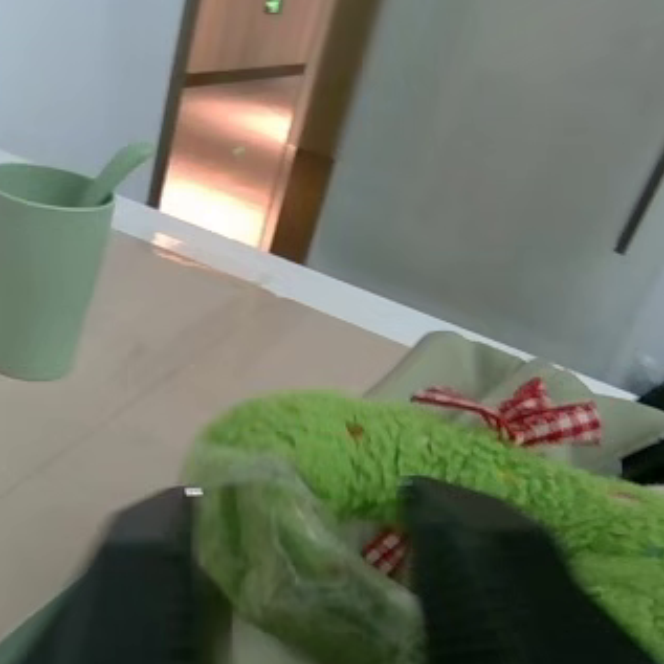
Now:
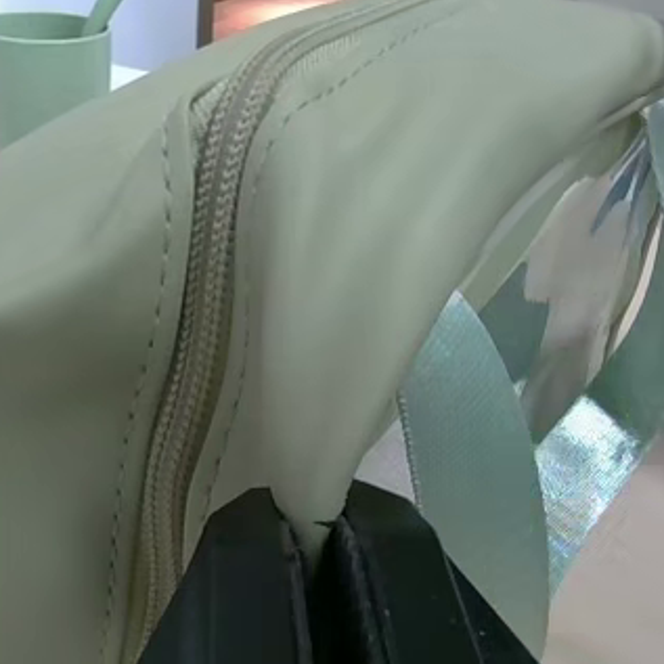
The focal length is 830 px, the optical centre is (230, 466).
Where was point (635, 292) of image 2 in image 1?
hidden
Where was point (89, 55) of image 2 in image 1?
[90, 225]
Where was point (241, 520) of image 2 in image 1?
on the gripper
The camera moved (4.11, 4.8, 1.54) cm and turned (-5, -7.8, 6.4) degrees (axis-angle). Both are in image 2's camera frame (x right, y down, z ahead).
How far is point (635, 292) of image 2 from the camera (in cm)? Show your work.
In image 1: hidden, so can't triangulate
Depth by eye ~ 23.4 cm
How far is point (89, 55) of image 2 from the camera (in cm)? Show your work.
In image 1: (90, 225)
Lens distortion: small
With the camera's turn undone = (90, 225) rotated by (5, 7.8, -6.4) degrees = (172, 160)
Parallax in y = 160 - 55 = 105 px
Pixels from centre = 160 - 466 = -306 px
Depth = (focal length * move down - pixels from centre * move ahead) / parallax = (830 * 4.8 - (-306) * 1.54) / 105 = (3984 - (-471.24)) / 105 = 4455.24 / 105 = 42.4 cm
